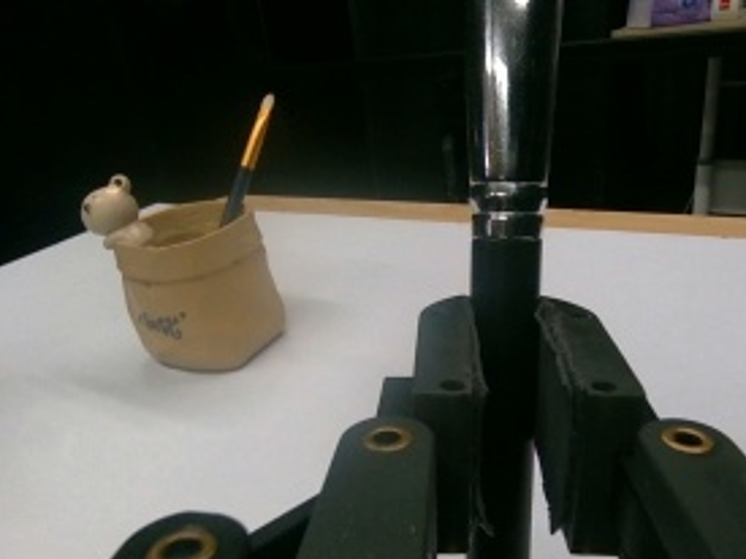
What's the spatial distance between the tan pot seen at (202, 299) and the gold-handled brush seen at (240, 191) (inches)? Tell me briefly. My estimate is 2.6 in.
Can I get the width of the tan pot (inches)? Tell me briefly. It's about 3.1 in across.
